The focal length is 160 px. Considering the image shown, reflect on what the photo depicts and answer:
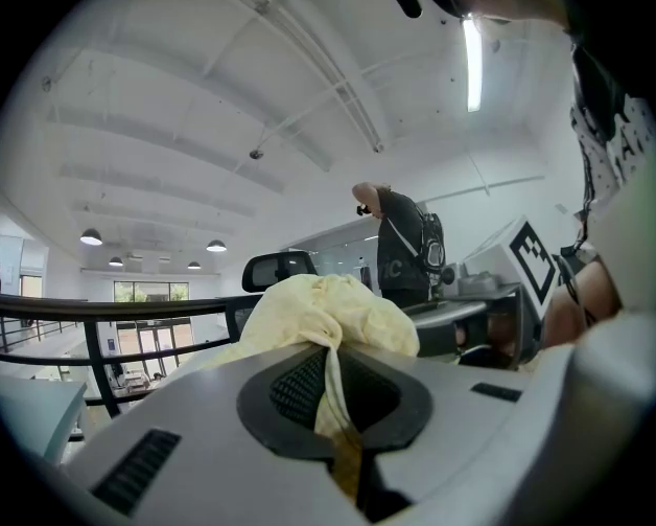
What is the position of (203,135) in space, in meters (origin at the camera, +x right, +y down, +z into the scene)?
(-2.200, -2.266, 1.856)

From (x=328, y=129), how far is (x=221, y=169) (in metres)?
2.412

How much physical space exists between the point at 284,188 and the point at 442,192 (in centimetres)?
366.7

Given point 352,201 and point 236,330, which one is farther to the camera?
point 352,201

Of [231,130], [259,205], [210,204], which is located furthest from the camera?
[259,205]

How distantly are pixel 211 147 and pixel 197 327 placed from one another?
6.571 m

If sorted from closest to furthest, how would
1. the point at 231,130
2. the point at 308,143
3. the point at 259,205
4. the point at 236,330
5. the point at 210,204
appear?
the point at 236,330 → the point at 231,130 → the point at 308,143 → the point at 210,204 → the point at 259,205

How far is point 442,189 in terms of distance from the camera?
2067mm

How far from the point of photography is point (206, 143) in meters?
2.050

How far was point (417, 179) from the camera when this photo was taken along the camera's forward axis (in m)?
2.274

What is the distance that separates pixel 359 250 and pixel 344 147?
2589mm

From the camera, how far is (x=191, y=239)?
15.243 feet

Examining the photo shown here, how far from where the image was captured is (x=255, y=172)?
10.295 feet

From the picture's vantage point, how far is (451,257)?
2.053 m

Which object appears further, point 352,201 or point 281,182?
point 281,182

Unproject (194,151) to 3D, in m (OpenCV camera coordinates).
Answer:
(-2.563, -2.168, 2.080)

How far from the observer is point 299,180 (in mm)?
3691

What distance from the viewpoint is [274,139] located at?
7.773 feet

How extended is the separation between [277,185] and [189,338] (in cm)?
671.9

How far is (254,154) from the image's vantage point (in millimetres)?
1812

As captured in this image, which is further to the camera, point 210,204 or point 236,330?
point 210,204

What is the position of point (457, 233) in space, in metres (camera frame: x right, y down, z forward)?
(1.969, -0.444, 2.000)

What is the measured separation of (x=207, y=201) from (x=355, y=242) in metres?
4.303
